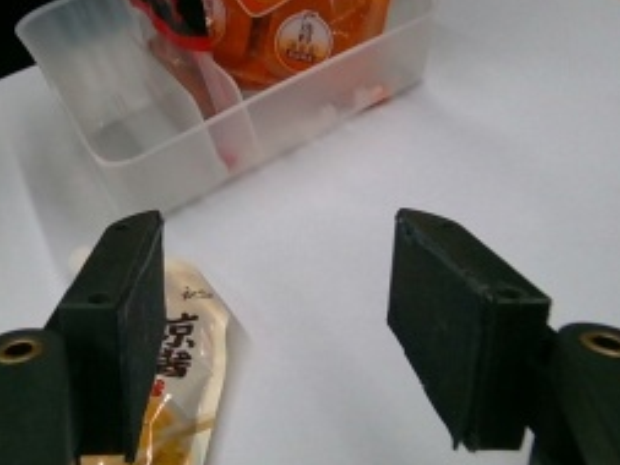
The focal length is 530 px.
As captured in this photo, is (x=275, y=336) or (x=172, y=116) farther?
(x=172, y=116)

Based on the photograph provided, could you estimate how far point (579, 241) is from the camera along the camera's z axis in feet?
0.852

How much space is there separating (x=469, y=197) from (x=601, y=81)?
123 mm

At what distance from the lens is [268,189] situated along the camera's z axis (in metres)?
0.309

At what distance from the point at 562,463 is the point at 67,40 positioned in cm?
36.0

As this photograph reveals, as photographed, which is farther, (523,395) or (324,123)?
(324,123)

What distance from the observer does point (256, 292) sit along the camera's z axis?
0.856 feet

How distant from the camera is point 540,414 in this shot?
0.250 ft

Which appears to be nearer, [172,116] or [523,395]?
[523,395]

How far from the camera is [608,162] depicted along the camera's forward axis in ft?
0.955

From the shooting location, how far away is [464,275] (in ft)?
0.266

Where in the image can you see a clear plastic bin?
(305, 113)

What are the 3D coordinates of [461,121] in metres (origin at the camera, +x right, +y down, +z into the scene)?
(0.088, -0.066, 0.328)

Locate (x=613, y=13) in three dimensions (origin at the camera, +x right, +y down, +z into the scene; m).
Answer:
(0.201, -0.148, 0.382)

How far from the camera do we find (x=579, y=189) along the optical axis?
28.1cm

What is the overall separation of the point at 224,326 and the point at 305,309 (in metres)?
0.039

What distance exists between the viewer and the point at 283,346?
0.239 m

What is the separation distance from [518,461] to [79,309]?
180 millimetres

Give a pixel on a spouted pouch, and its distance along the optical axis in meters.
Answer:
[189,348], 0.234 meters
